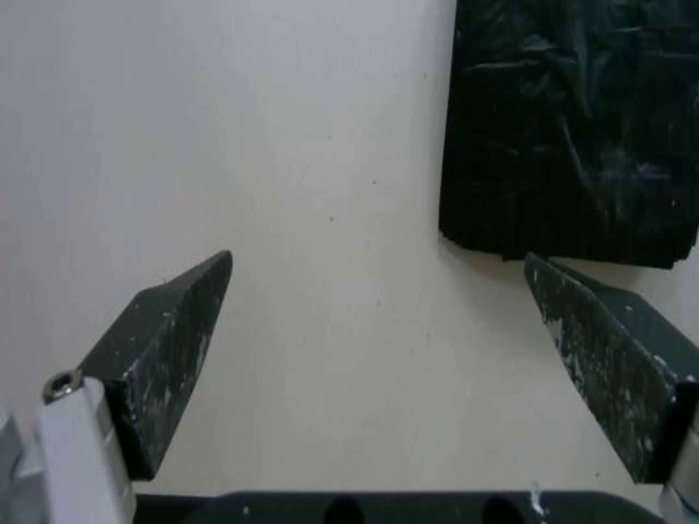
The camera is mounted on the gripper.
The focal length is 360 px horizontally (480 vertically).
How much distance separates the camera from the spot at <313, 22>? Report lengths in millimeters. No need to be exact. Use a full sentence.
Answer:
The camera is separated from the spot at <313, 22> by 455 millimeters.
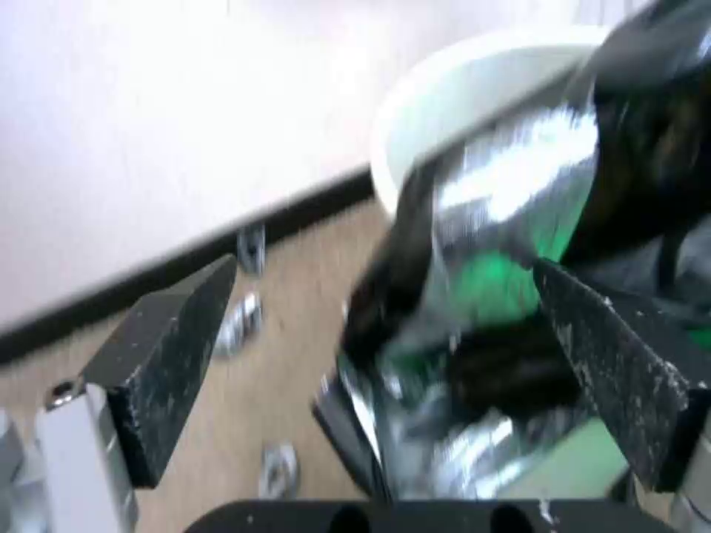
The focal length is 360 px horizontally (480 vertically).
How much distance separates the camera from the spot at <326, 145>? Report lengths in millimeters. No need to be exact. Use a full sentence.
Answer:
The camera is separated from the spot at <326, 145> by 602 millimeters.
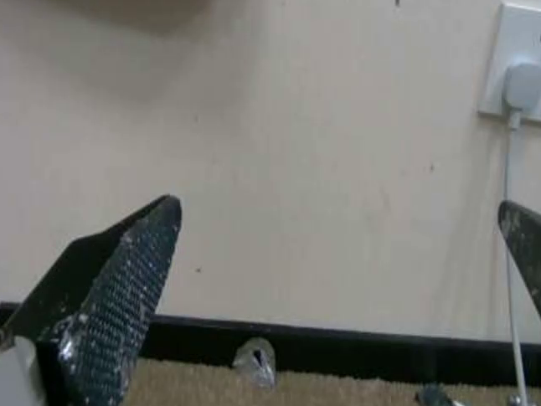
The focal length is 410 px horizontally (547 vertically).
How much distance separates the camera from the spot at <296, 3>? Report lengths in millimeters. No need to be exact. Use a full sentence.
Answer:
The camera is separated from the spot at <296, 3> by 393 millimeters.
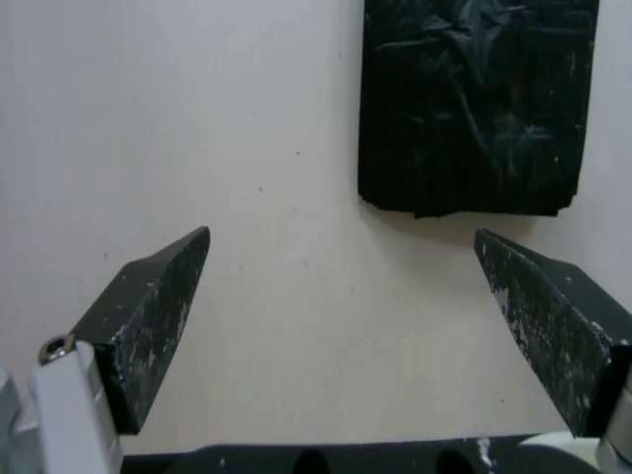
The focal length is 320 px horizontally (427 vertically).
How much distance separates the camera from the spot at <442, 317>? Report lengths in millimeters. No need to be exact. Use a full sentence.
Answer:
The camera is separated from the spot at <442, 317> by 559 millimeters.
